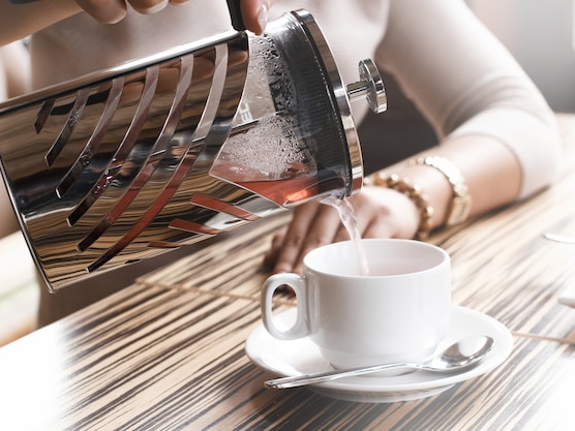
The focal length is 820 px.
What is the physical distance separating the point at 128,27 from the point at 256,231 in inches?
11.5

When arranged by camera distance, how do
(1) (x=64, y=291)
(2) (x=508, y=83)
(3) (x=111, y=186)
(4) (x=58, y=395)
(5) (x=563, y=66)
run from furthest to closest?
(5) (x=563, y=66) → (2) (x=508, y=83) → (1) (x=64, y=291) → (4) (x=58, y=395) → (3) (x=111, y=186)

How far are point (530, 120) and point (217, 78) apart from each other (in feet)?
2.39

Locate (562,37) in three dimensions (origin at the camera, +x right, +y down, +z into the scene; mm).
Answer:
(778, -504, 2342)

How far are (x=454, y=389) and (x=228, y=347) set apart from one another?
20cm

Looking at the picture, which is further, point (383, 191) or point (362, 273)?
point (383, 191)

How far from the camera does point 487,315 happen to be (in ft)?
2.17

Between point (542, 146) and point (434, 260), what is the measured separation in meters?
0.54

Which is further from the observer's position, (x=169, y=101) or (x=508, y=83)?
(x=508, y=83)

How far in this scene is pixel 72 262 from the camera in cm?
54

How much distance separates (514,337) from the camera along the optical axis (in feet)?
2.16

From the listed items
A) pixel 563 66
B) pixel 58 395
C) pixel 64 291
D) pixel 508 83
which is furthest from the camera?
pixel 563 66

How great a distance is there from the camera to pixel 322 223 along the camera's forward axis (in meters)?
0.89

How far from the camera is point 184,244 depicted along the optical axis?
569mm

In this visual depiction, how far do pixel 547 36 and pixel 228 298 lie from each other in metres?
1.86

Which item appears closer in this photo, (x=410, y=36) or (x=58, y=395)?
(x=58, y=395)

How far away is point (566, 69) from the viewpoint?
7.66 ft

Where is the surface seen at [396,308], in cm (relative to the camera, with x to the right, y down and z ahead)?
(8, 6, 57)

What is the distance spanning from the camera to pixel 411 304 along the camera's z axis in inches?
22.6

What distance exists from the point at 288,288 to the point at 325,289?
22 cm

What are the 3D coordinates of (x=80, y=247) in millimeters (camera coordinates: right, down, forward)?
(-135, 21, 535)

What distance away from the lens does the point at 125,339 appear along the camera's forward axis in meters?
0.72

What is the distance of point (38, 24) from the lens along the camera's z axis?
60 cm
